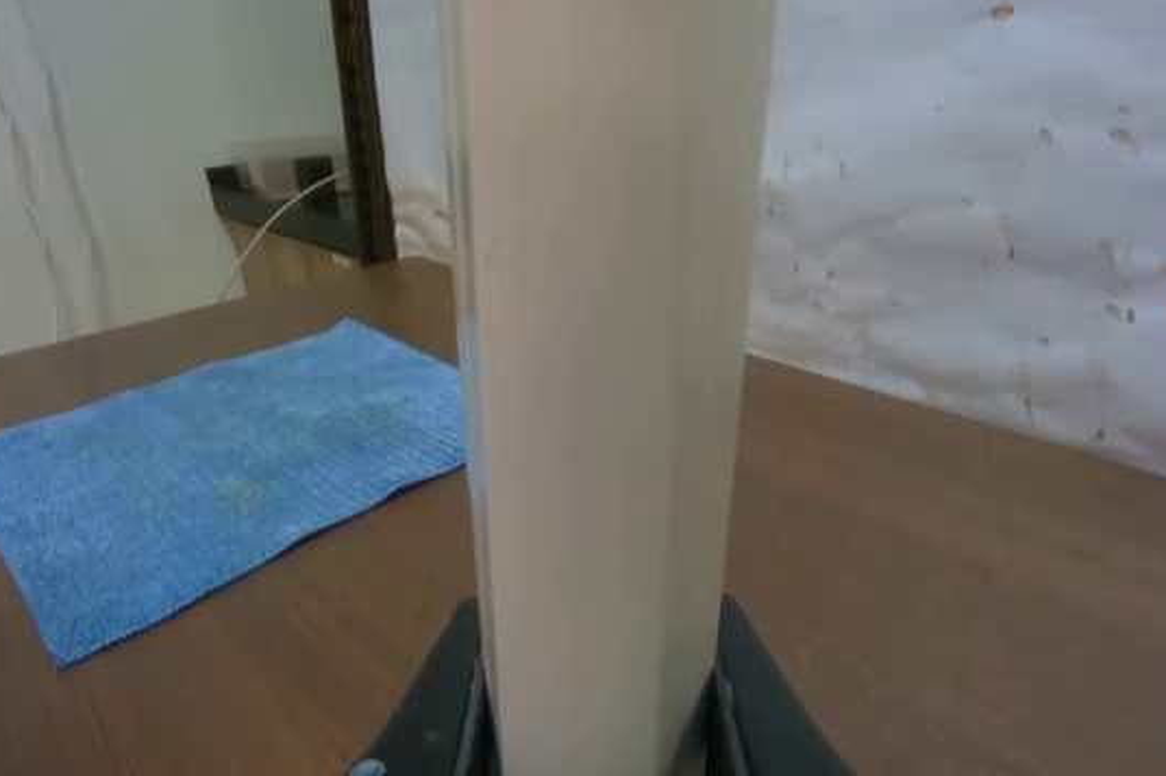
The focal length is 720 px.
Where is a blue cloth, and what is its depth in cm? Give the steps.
Position in the image: (153, 490)
Edges: (5, 560), (428, 356)
Span in the image = √((428 - 5)² + (560 - 356)²) = 470 px
Actual span ≈ 30.2 cm
Depth = focal length · actual span / span in the image = 720 · 30.2 / 470 = 46.3 cm
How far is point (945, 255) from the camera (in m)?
0.455
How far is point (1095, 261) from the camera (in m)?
0.400
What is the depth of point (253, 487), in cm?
42.9
